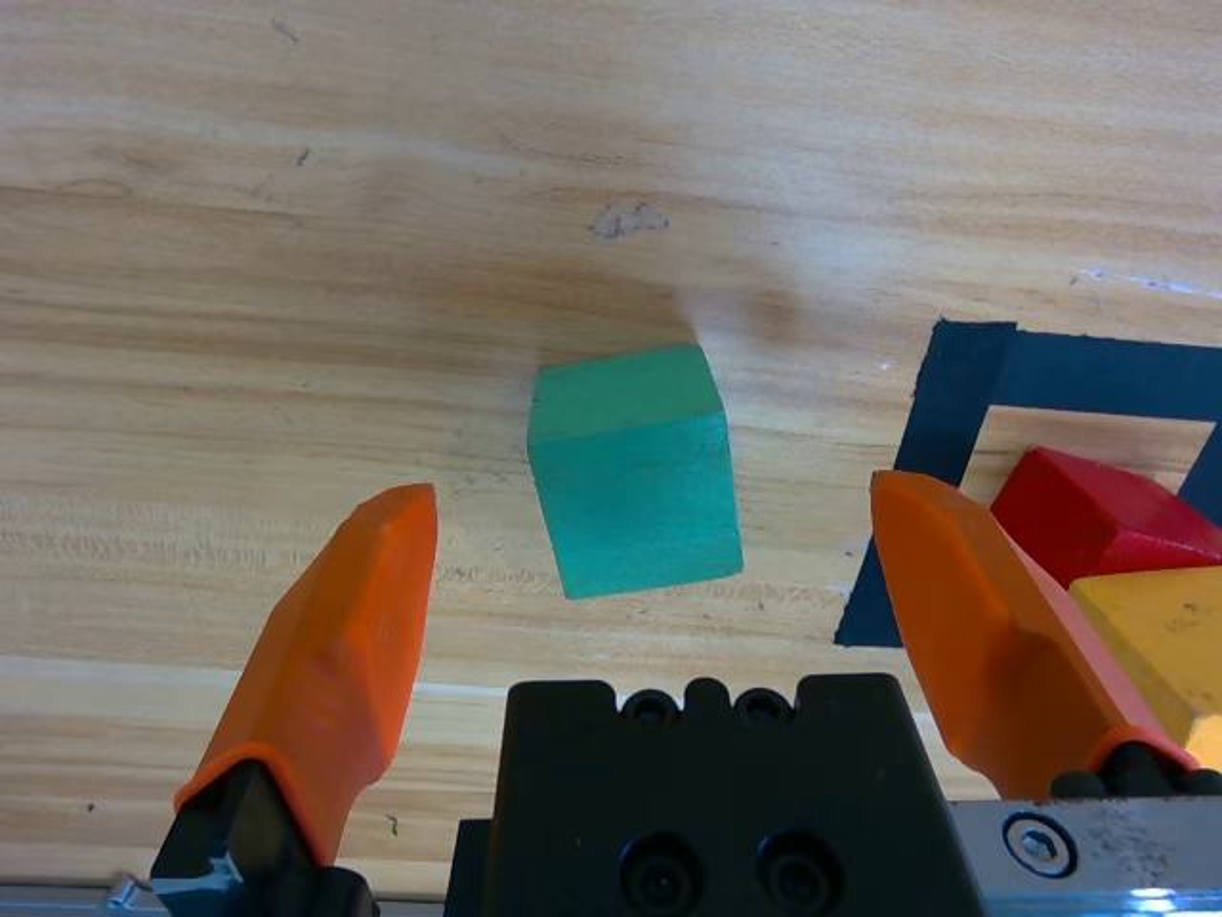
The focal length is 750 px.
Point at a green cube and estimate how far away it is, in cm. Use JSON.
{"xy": [634, 470], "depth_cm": 15.2}
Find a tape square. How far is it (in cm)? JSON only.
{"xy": [955, 459], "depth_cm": 19.9}
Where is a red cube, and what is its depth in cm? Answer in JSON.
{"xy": [1098, 526], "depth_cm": 17.0}
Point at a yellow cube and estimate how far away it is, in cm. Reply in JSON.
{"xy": [1156, 650], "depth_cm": 14.7}
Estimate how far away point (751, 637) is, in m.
0.23
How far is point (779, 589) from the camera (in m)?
0.22
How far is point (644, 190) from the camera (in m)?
0.17
